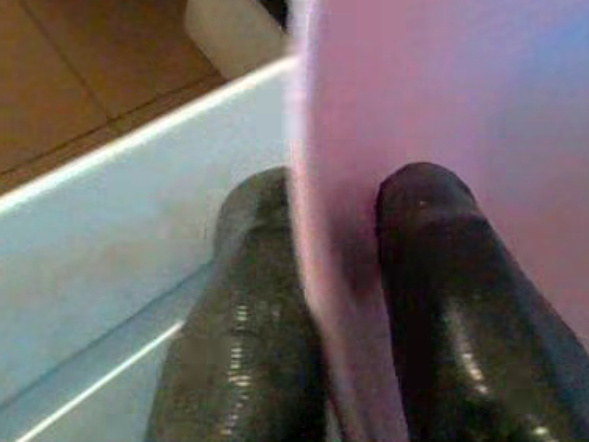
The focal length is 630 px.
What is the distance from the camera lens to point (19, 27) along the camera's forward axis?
867 mm

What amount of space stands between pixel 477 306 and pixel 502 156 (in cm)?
5.8

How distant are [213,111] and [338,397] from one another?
82mm

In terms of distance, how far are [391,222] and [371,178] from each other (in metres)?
0.02

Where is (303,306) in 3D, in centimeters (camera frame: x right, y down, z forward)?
(0.1, 0.8, 6.5)

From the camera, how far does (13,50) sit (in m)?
0.85

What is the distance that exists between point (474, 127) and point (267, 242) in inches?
2.12

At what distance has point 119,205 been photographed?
0.13 meters

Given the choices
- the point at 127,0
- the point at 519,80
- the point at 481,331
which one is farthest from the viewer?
the point at 127,0

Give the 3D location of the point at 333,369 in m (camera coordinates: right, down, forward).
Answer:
(0.004, 0.015, 0.065)

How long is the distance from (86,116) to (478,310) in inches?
33.84

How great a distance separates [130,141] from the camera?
0.13 metres

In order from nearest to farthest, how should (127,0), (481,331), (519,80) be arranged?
1. (481,331)
2. (519,80)
3. (127,0)

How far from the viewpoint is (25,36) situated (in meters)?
0.86

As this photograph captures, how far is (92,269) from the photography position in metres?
0.13

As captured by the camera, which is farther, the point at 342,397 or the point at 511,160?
the point at 511,160

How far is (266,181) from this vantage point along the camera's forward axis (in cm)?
8.4

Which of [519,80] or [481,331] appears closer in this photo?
[481,331]

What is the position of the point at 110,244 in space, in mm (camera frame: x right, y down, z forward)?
(-36, 4, 126)

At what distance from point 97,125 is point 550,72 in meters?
0.81

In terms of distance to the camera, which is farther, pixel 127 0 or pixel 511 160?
pixel 127 0

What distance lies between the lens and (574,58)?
4.38 inches

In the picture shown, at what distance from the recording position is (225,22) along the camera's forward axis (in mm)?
844
